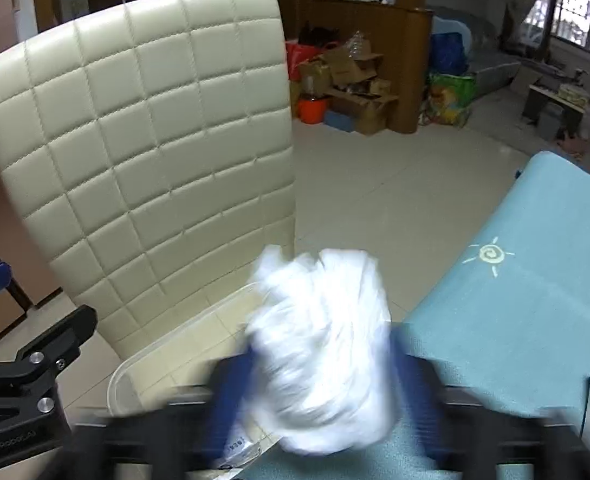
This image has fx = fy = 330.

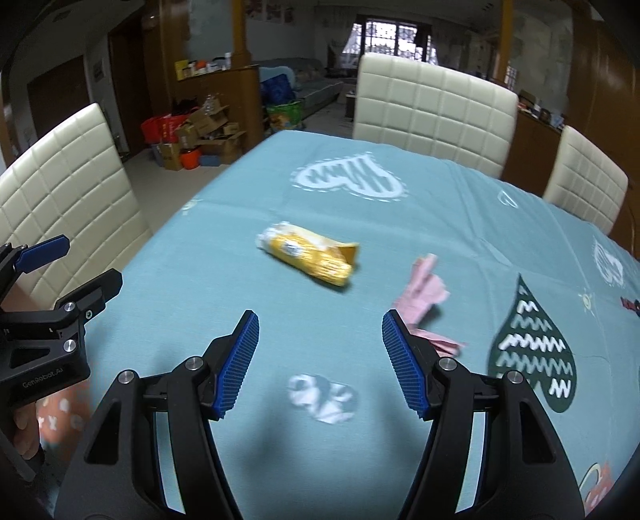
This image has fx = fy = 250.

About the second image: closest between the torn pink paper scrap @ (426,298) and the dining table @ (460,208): torn pink paper scrap
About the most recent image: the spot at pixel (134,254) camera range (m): 0.54
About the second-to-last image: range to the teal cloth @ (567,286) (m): 0.21
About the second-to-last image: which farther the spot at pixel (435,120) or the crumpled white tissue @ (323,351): spot at pixel (435,120)
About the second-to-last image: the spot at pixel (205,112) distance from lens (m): 0.39
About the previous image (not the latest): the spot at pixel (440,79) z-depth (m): 2.07
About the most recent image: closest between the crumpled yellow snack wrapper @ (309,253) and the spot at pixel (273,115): crumpled yellow snack wrapper @ (309,253)
